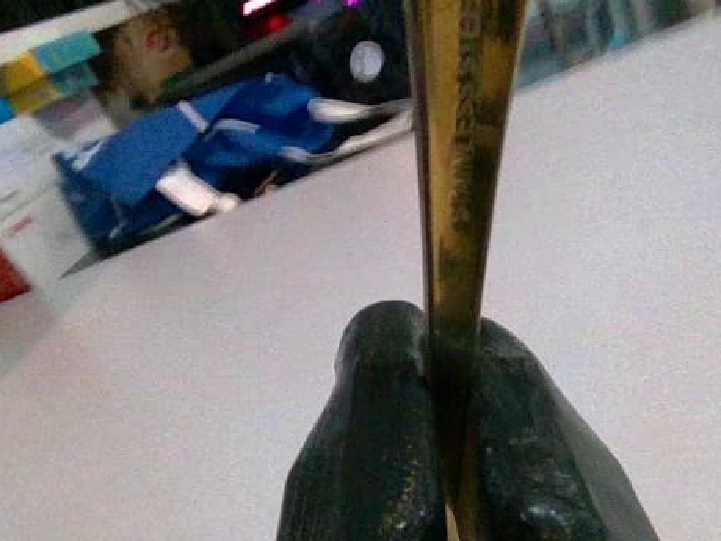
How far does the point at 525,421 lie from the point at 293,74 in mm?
982

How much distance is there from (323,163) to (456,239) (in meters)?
0.768

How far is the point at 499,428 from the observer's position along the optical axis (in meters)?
0.067

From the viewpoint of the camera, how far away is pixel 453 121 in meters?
0.063

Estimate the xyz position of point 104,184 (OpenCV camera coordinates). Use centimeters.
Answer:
(-34.3, -11.5, 86.6)

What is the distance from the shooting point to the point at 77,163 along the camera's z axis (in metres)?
0.901

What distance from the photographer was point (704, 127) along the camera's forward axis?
1.330ft

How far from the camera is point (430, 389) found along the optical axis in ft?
0.242

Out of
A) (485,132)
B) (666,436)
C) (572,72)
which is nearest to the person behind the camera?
(485,132)

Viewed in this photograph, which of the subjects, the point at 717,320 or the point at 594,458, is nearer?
the point at 594,458

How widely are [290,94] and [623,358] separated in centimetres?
71.5

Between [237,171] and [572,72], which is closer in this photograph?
[572,72]

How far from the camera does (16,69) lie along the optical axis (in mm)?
928

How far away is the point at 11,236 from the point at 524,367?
3.152 ft

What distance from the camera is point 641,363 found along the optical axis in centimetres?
25.5

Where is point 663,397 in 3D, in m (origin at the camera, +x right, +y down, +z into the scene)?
(0.115, 0.048, 0.235)

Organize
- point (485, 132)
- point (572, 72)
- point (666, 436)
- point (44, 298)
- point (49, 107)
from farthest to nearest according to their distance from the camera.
point (49, 107) → point (44, 298) → point (572, 72) → point (666, 436) → point (485, 132)

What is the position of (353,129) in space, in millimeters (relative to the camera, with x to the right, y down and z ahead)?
(-8, -184, 837)

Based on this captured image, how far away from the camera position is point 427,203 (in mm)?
67

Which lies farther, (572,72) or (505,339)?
(572,72)

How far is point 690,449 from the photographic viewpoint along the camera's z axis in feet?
0.694

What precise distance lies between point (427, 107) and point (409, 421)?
0.105ft
